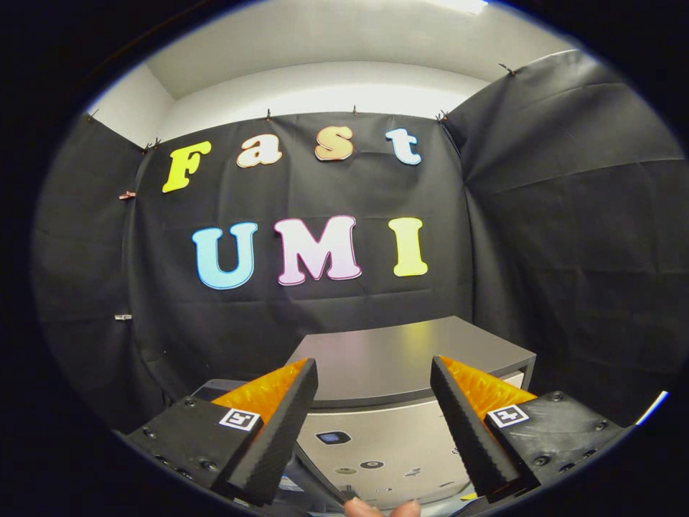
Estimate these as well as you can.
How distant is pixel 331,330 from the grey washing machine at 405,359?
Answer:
64.7 cm.
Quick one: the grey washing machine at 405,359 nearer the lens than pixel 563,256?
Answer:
Yep.
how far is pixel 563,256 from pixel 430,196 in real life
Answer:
69.5 cm.
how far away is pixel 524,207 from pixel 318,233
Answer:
87.4 cm.
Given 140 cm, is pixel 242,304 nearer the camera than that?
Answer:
Yep.
